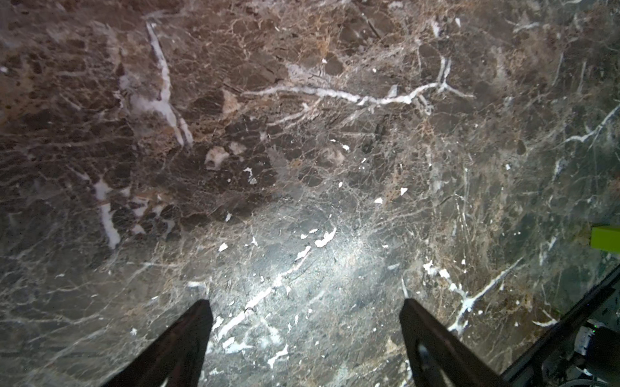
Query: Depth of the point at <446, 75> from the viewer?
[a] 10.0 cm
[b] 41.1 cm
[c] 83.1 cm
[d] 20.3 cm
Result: d
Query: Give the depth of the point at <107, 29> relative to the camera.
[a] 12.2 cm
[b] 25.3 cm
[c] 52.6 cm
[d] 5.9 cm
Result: a
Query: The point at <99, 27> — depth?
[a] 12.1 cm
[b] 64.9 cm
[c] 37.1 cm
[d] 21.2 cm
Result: a
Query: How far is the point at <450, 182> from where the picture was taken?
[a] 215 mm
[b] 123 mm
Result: a
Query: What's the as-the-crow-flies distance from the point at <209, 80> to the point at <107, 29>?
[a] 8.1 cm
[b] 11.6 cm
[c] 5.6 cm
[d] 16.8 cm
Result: c
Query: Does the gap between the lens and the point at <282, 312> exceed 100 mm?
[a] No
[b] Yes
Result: b
